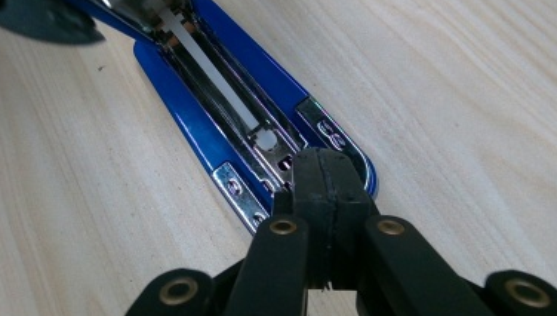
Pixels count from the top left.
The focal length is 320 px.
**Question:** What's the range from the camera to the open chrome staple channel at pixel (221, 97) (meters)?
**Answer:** approx. 0.140 m

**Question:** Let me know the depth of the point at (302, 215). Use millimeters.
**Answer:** approx. 76 mm

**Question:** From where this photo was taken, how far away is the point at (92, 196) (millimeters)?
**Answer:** approx. 153 mm

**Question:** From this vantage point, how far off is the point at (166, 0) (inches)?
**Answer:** approx. 5.0 in

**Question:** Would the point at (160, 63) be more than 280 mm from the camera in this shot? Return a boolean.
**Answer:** false

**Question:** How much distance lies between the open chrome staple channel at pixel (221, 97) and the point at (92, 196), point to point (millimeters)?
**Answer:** approx. 78 mm

